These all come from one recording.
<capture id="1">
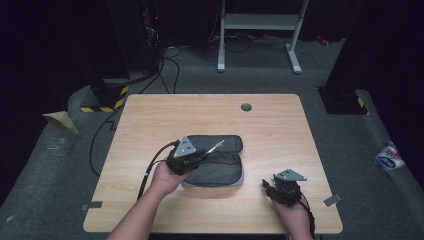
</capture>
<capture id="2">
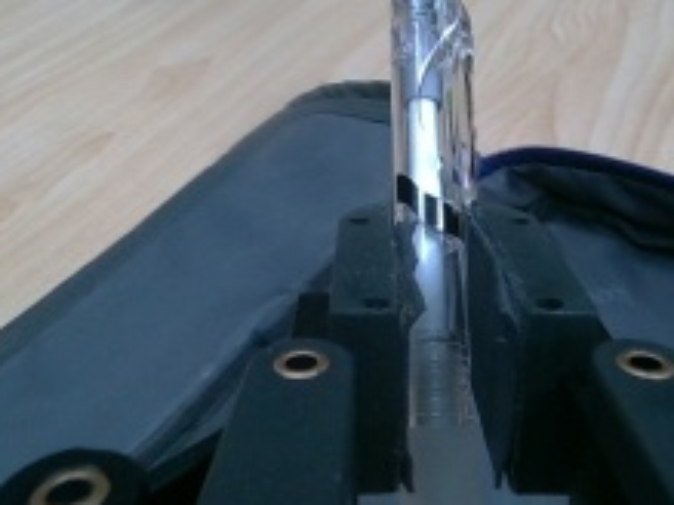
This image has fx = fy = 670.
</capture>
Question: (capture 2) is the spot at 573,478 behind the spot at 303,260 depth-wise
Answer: No.

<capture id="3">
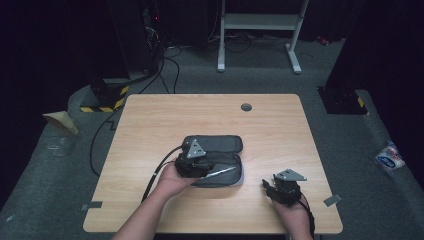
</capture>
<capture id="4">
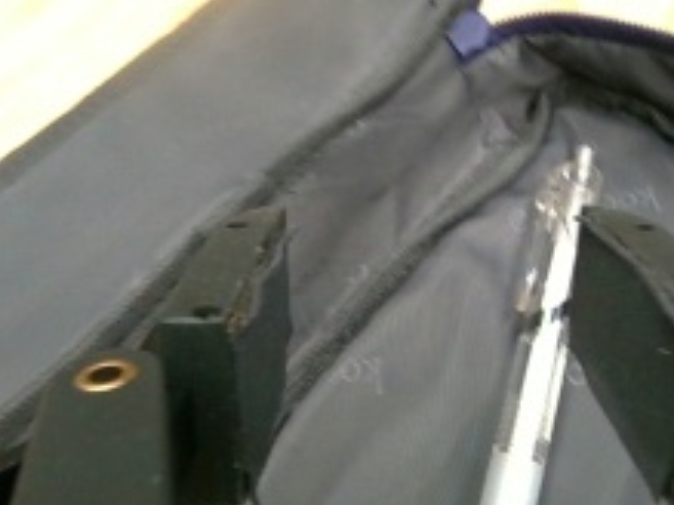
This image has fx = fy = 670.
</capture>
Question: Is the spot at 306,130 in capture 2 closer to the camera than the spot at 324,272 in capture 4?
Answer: No.

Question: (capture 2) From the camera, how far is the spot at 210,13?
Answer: 37.6cm.

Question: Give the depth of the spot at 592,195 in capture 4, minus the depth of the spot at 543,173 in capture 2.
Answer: -4.6cm.

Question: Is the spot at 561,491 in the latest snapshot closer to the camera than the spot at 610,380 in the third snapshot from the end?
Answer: No.

